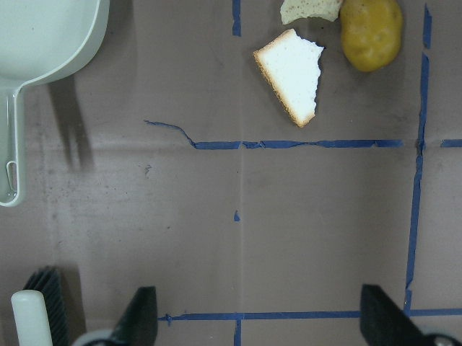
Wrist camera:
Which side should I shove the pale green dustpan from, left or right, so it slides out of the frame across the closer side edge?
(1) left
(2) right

(2)

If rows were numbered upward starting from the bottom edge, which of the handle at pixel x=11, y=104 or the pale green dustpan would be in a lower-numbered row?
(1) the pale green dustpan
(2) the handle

(2)

